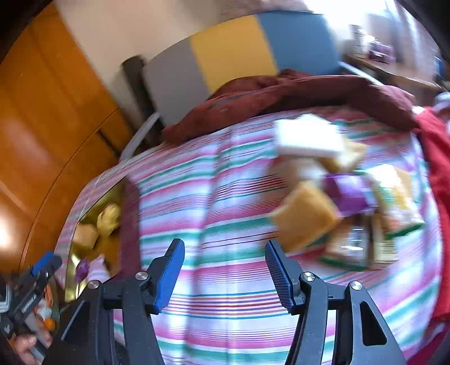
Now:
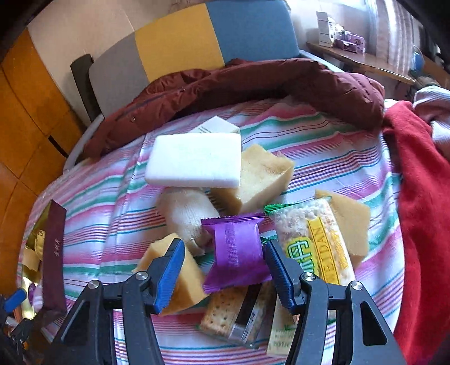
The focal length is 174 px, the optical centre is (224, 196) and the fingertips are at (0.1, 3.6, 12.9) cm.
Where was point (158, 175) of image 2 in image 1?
[293, 145]
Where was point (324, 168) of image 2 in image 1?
[379, 155]
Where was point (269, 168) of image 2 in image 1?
[353, 148]
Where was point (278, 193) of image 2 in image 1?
[356, 167]
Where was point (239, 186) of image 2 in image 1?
[340, 157]
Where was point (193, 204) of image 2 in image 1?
[314, 167]
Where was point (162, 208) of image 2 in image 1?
[285, 172]
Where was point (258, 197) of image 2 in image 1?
[350, 165]
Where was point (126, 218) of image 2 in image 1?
[237, 185]
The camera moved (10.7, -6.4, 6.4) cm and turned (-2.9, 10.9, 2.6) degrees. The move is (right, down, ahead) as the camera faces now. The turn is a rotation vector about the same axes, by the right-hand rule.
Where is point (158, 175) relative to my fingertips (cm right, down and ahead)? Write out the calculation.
Match in image 1: (293, 145)
Lens distortion: too large to triangulate
Depth by eye: about 15.9 cm
Right of the camera: about -6.4 cm
Down from the camera: about -2.0 cm
Offset = (right, down, depth) - fingertips = (-6.4, -2.0, 15.9) - (0.1, 3.6, 12.9) = (-6.5, -5.6, 3.0) cm
Between the fingers? no
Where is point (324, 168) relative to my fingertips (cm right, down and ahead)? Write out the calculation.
Match in image 1: (379, 155)
Lens distortion: too large to triangulate
Depth by eye: about 19.9 cm
Right of the camera: about 13.2 cm
Down from the camera: about -3.7 cm
Offset = (right, down, depth) - fingertips = (13.2, -3.7, 19.9) - (0.1, 3.6, 12.9) = (13.1, -7.3, 7.0) cm
Between the fingers? no
